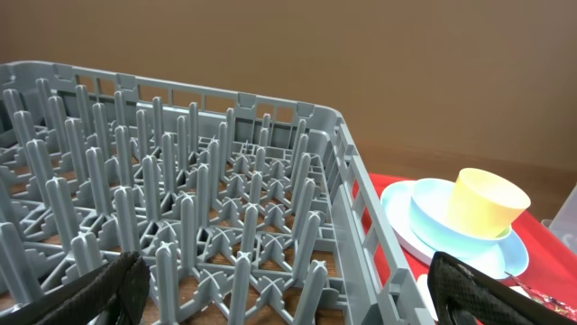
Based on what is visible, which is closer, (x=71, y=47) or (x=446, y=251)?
(x=446, y=251)

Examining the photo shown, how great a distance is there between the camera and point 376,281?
0.23 metres

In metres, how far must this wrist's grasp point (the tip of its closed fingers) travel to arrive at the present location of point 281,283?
0.19

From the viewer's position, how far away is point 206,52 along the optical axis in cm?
55.5

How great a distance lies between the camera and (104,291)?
74 millimetres

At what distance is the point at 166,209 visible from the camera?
0.34 metres

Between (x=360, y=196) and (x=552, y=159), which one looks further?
(x=552, y=159)

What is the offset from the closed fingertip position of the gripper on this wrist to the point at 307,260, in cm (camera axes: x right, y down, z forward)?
(1.8, 5.5, 17.4)

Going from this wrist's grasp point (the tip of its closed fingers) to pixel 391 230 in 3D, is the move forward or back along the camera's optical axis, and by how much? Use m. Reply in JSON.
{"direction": "forward", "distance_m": 0.138}

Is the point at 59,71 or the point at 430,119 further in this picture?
the point at 430,119

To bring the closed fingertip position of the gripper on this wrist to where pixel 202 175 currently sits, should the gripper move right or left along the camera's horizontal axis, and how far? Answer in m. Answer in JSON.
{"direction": "left", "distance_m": 0.083}

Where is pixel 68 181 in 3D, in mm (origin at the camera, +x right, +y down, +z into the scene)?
(-271, 23, 354)

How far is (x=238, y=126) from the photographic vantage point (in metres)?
0.48

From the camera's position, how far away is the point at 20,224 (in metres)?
0.28

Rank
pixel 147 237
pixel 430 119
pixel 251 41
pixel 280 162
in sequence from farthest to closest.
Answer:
pixel 430 119
pixel 251 41
pixel 280 162
pixel 147 237

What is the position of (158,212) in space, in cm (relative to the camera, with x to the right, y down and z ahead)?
(-14.0, 5.3, 31.2)

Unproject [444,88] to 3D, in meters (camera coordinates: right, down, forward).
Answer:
(0.312, -0.149, 0.583)

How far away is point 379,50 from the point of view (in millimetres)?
549

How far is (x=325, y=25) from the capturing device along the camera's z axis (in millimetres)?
529

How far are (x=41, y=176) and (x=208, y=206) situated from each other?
0.16 meters

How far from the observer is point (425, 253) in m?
0.33

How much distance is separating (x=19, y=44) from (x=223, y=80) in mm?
385

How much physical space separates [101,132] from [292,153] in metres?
0.27

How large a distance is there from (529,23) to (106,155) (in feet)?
2.42

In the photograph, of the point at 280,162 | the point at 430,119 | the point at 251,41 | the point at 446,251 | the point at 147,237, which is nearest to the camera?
the point at 147,237

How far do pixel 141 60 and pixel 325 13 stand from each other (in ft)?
1.18

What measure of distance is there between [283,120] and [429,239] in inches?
10.86
